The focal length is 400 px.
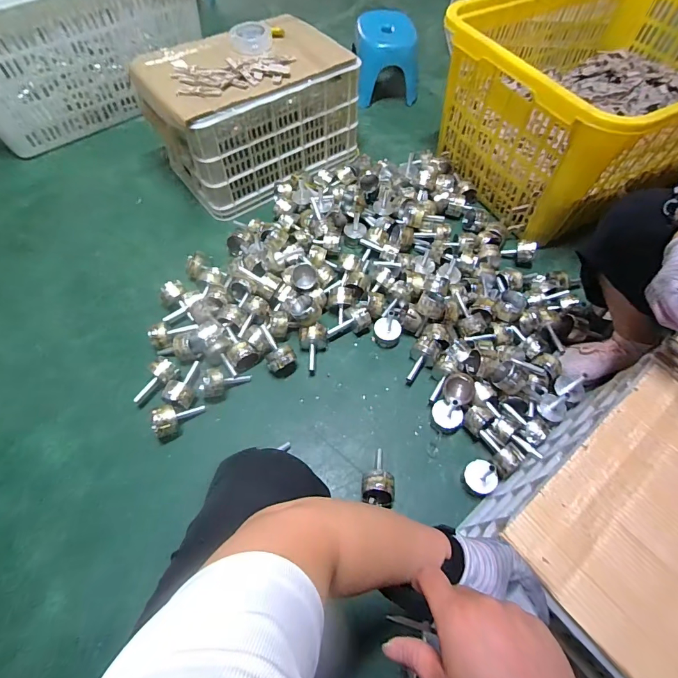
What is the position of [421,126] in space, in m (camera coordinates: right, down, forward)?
(0.313, -0.800, 1.505)

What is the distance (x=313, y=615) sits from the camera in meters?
0.24

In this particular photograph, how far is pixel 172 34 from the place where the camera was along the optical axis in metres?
1.38

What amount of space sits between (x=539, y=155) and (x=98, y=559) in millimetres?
1328

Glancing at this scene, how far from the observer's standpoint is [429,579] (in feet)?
0.96

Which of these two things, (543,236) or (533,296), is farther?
(543,236)

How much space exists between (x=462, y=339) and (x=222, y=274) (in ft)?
2.05

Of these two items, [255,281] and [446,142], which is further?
[446,142]

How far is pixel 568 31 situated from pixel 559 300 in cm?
99.4

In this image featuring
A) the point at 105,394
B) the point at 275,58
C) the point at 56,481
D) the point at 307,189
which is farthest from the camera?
the point at 307,189

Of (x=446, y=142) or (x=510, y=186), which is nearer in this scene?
(x=510, y=186)

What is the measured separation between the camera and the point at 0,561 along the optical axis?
750mm

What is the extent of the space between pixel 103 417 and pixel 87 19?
3.974ft

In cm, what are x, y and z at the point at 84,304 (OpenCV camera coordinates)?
(-65.3, -8.8, 102.4)

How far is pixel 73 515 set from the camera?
0.79m

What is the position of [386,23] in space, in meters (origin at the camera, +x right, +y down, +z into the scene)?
(0.183, -1.213, 1.533)

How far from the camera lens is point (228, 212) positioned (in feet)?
3.93

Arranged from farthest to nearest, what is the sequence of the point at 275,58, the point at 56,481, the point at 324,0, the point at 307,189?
1. the point at 324,0
2. the point at 307,189
3. the point at 275,58
4. the point at 56,481

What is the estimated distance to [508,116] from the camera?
1.03 metres

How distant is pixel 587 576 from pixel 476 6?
1.31 metres

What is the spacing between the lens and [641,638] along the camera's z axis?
443mm

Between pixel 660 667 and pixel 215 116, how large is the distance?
4.043 feet

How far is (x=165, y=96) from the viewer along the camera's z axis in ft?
3.20
